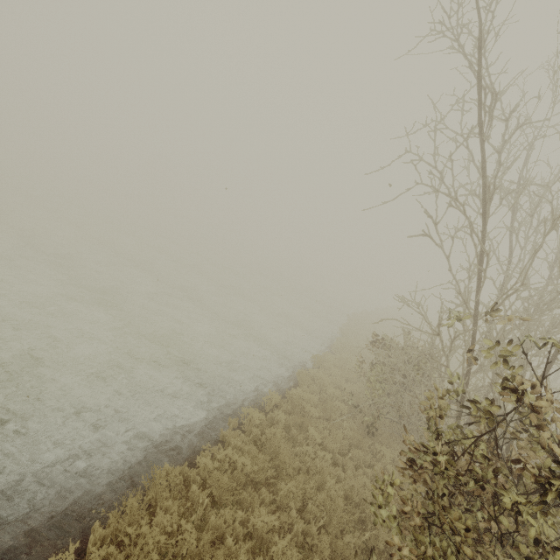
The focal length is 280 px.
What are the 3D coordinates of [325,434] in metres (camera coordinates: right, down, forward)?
(1.39, 4.76, 8.63)

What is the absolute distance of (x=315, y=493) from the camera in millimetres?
6617

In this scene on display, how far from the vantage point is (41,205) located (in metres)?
28.8

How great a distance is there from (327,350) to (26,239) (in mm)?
20389

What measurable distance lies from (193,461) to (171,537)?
5.58 feet

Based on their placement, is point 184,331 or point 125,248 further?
point 125,248

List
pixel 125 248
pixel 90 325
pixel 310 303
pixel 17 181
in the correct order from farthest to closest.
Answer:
pixel 17 181, pixel 310 303, pixel 125 248, pixel 90 325

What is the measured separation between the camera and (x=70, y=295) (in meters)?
13.3

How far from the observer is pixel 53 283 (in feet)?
45.1

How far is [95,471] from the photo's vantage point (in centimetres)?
575

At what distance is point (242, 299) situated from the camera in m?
21.8

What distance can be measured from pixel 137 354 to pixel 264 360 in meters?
5.34

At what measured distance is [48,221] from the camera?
77.8 feet

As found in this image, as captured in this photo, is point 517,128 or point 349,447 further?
point 349,447

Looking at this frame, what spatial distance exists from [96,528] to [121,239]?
2672 cm

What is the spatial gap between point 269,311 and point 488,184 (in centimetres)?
1709

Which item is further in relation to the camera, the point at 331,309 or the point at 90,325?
the point at 331,309

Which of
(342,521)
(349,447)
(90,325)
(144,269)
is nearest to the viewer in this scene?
(342,521)

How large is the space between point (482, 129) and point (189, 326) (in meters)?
13.5

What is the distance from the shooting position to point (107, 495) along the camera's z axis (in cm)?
533

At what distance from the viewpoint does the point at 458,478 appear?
3.22 meters
